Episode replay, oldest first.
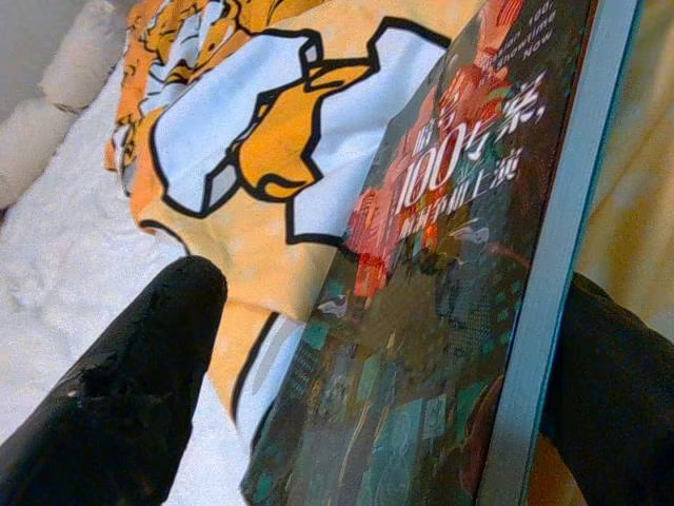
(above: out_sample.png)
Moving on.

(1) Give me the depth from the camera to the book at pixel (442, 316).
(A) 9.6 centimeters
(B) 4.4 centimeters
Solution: A
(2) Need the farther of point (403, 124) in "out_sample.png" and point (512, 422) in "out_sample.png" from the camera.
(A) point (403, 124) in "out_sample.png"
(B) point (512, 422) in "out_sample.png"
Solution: A
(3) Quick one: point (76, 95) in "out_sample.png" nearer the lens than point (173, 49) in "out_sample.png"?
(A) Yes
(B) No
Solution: B
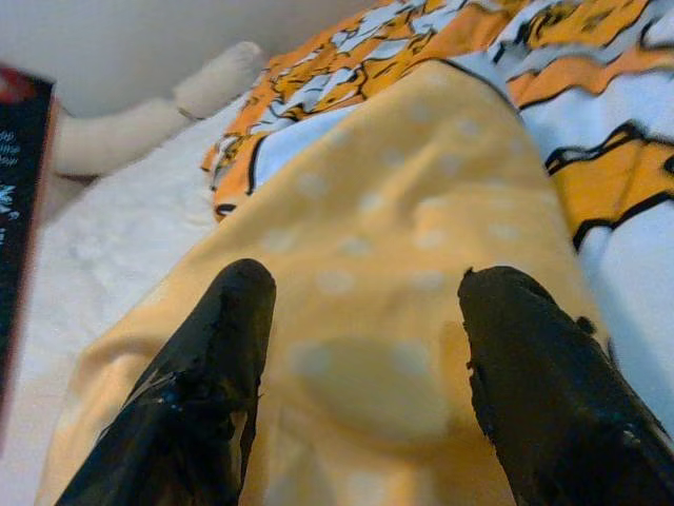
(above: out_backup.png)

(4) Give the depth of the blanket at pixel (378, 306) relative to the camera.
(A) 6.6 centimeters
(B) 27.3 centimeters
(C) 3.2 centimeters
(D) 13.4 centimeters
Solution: D
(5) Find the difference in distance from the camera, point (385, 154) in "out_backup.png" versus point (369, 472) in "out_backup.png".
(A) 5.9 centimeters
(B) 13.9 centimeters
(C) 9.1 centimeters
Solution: C
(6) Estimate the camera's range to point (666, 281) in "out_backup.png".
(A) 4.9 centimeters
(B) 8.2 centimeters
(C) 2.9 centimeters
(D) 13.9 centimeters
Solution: D
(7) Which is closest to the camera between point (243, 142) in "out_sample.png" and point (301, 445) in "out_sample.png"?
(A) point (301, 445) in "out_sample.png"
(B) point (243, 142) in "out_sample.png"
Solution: A
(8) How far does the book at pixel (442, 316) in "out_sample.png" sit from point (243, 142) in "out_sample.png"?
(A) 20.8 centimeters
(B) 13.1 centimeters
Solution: A
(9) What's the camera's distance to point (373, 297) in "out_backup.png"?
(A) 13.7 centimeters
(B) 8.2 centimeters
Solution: A
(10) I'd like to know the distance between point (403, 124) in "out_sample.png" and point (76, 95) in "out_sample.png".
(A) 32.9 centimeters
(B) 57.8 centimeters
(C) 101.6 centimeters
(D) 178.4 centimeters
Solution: C
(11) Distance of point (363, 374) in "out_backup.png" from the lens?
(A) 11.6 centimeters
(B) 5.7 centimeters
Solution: A
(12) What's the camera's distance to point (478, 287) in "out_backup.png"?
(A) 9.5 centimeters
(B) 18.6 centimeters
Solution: A
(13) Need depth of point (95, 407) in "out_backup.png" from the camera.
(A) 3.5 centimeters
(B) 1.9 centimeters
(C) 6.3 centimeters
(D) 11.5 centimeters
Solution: D
